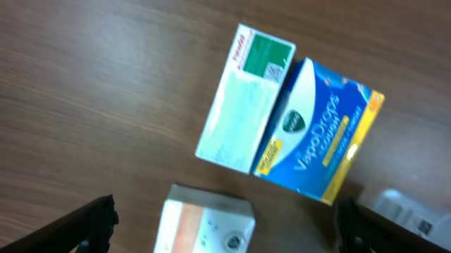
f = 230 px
(1) The white Panadol box at (262, 53) sideways from the fingers: how far?
Solution: Right 3.2 cm
(2) What's the depth of the white Panadol box at (262, 53) in this frame?
Solution: 19.4 cm
(3) Which way, up or down in its own camera frame, should the end effector shift to point directly at the white Panadol box at (262, 53)?
Solution: Up
